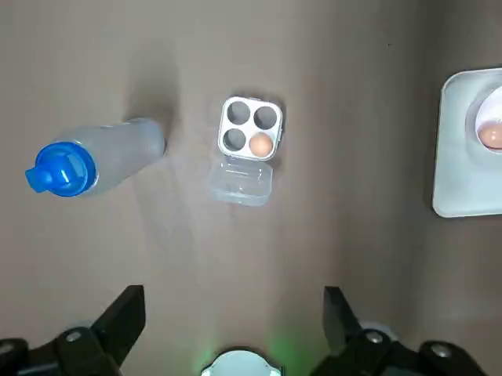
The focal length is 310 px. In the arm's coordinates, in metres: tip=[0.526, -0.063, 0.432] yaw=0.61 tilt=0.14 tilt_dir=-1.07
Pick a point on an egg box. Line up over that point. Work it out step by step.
Egg box: at (252, 121)
Where the gripper would land: (255, 160)
Gap right in the image ≈ -0.005 m
Gap up in the image ≈ 0.070 m
Image right, in the arm's axes = (cos(yaw), sin(yaw)) = (cos(0.61), sin(0.61)) = (0.820, 0.573)
Image up, in the arm's axes = (-sin(yaw), cos(yaw)) = (-0.573, 0.820)
Move = gap right · image right + gap up · image up = -0.005 · (0.820, 0.573) + 0.070 · (-0.573, 0.820) = (-0.044, 0.055) m
Target = tip + move = (0.526, -0.063) + (-0.044, 0.055) = (0.482, -0.008) m
Distance to move = √((-0.044)² + 0.055²) = 0.070 m
Lined up already (within 0.02 m)? 0.070 ≥ 0.02, so no
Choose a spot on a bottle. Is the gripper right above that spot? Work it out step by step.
Bottle: at (88, 160)
Where the gripper would land: (255, 160)
Gap right in the image ≈ -0.188 m
Gap up in the image ≈ 0.034 m
Image right, in the arm's axes = (cos(yaw), sin(yaw)) = (cos(0.61), sin(0.61)) = (0.820, 0.573)
Image up, in the arm's axes = (-sin(yaw), cos(yaw)) = (-0.573, 0.820)
Move = gap right · image right + gap up · image up = -0.188 · (0.820, 0.573) + 0.034 · (-0.573, 0.820) = (-0.174, -0.080) m
Target = tip + move = (0.526, -0.063) + (-0.174, -0.080) = (0.352, -0.143) m
Distance to move = √((-0.174)² + (-0.080)²) = 0.192 m
Lined up (within 0.02 m)? 0.192 ≥ 0.02, so no
